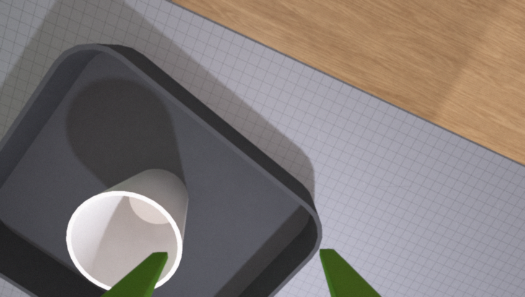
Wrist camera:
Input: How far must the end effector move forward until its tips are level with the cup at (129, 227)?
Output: 15.4 cm along the approach axis.
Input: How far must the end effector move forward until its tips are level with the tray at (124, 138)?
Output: 17.4 cm along the approach axis.
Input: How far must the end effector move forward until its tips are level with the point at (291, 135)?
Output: 17.7 cm along the approach axis.
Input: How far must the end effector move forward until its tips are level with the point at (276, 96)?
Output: 17.6 cm along the approach axis.
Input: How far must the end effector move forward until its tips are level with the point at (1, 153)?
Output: 13.2 cm along the approach axis.
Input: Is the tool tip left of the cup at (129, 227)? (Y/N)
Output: N
